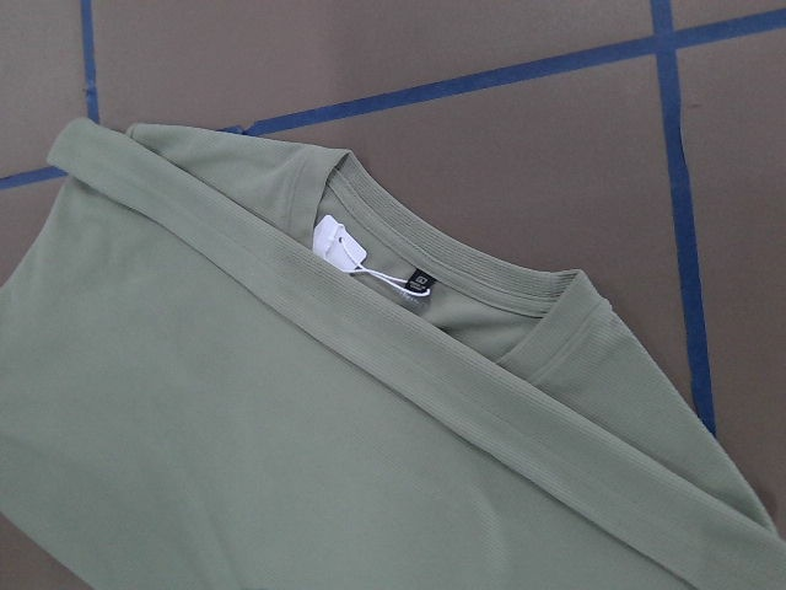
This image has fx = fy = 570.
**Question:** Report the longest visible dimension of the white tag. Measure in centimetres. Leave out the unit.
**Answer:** 3.8

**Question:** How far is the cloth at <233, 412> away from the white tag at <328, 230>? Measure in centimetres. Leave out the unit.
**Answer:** 13.7

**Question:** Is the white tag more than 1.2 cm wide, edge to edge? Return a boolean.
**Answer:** True

